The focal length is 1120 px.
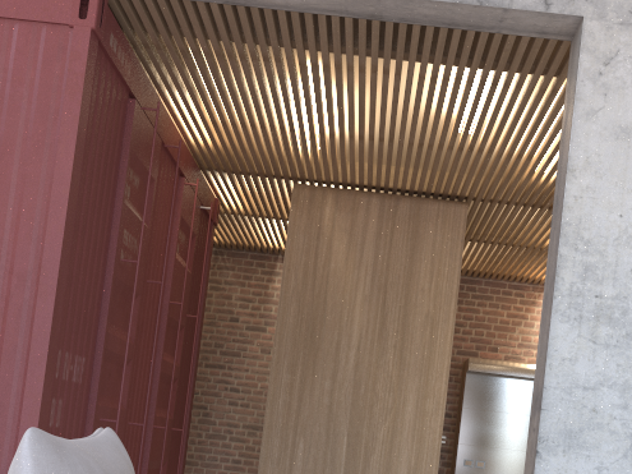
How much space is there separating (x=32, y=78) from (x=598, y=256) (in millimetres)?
2955

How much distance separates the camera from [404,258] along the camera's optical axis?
30.9 feet

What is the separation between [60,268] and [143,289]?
2181 millimetres

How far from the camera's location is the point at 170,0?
6.14 metres

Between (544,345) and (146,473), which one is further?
(146,473)

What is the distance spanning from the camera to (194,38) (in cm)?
673

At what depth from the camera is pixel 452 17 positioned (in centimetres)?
586

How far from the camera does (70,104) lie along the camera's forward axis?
5773 mm

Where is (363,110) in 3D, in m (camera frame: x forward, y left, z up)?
(7.57, -0.31, 0.82)

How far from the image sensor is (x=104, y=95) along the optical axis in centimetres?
631

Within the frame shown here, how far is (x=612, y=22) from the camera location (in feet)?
18.5

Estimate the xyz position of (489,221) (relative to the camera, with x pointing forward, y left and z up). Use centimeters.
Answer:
(1046, -161, 13)

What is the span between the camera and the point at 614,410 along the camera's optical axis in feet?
17.3

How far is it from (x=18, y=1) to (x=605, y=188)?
308 centimetres

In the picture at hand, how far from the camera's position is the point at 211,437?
43.0 feet

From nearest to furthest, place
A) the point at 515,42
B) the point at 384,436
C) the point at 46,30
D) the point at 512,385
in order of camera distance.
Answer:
1. the point at 46,30
2. the point at 515,42
3. the point at 384,436
4. the point at 512,385

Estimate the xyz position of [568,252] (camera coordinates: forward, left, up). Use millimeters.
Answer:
(5423, -1220, -76)

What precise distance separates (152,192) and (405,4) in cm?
254

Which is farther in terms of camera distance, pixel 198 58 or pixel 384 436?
pixel 384 436

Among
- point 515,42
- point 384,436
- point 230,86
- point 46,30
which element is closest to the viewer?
point 46,30

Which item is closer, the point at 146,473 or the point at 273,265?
the point at 146,473

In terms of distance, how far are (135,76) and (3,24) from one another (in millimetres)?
1140

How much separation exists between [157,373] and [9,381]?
2.94 m
